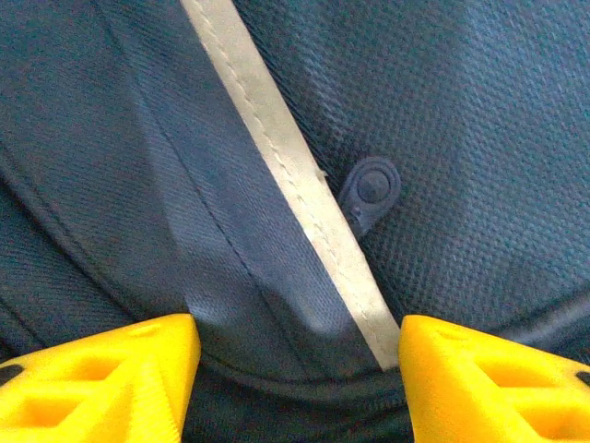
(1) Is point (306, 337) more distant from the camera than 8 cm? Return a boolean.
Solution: true
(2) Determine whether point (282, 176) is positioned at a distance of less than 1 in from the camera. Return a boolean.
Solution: false
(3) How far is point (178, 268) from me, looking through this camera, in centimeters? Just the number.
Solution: 9.4
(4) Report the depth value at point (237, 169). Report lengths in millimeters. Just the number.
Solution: 90
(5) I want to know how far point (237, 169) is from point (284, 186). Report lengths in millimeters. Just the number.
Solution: 13
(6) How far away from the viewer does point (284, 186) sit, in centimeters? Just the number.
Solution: 8.8
